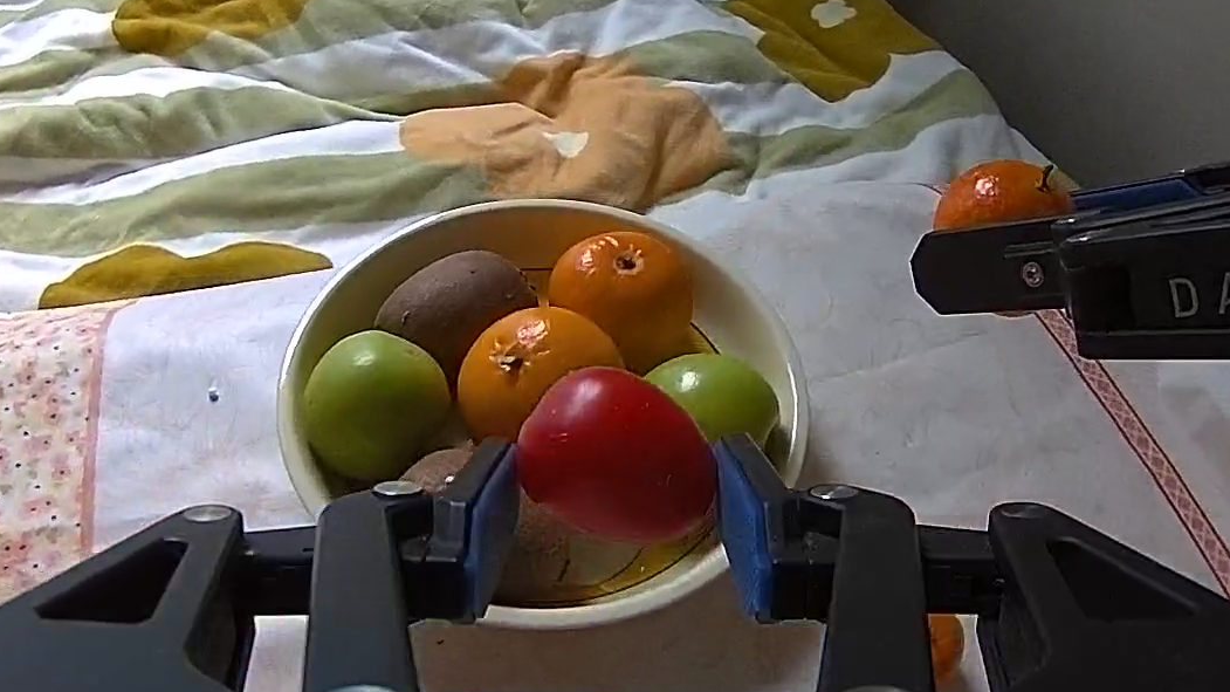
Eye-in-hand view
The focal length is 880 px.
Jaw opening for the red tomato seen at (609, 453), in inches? 1.3 inches
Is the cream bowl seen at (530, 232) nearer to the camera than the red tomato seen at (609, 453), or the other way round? The red tomato
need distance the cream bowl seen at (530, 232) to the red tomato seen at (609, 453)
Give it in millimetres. 255 millimetres
